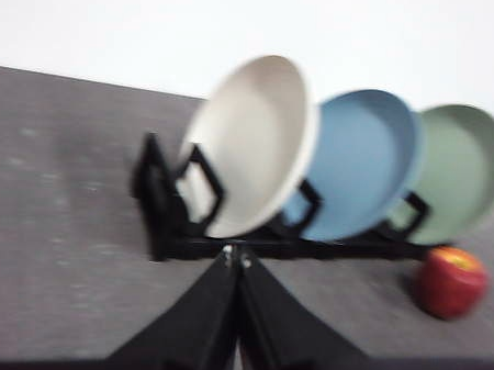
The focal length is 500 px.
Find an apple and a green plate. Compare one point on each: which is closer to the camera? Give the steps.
Apple: at (451, 280), depth: about 52.1 cm
Green plate: at (466, 146), depth: about 65.4 cm
Compare the depths: 52.1 < 65.4
Closer to the camera: apple
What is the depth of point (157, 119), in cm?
75.8
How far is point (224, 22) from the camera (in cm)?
84.3
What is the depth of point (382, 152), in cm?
56.5
